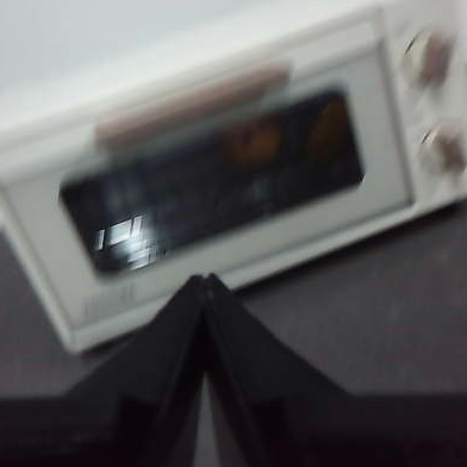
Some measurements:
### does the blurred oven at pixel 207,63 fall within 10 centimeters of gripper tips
no

